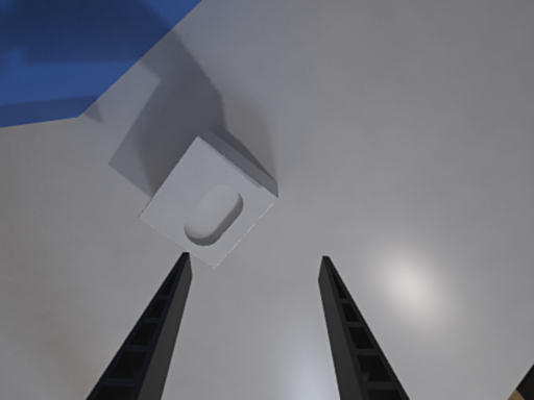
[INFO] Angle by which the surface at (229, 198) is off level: 0°
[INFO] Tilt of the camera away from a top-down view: 21°
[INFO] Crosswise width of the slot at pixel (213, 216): 0.023 metres
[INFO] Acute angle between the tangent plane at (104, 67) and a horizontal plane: 90°
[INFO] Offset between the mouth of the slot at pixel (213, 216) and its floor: 0.004 metres
